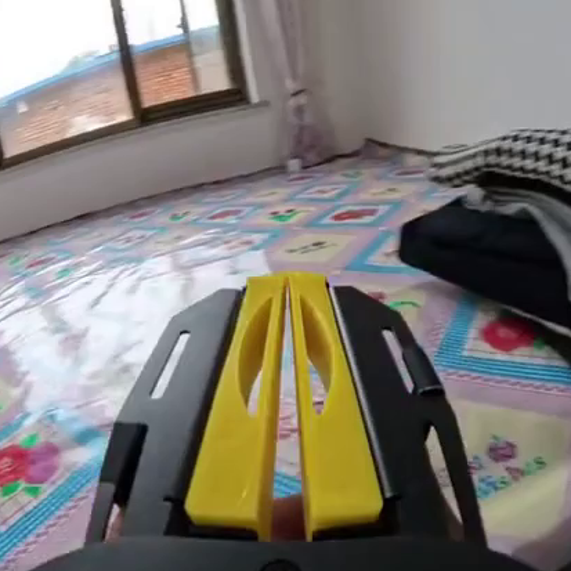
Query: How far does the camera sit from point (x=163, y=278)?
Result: The camera is 100 centimetres from point (x=163, y=278).
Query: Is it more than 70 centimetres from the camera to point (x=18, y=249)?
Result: yes
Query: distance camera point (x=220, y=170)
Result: It's roughly 213 centimetres from the lens.
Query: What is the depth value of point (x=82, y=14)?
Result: 174 centimetres, roughly.
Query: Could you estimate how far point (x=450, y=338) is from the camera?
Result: It's roughly 54 centimetres from the lens.
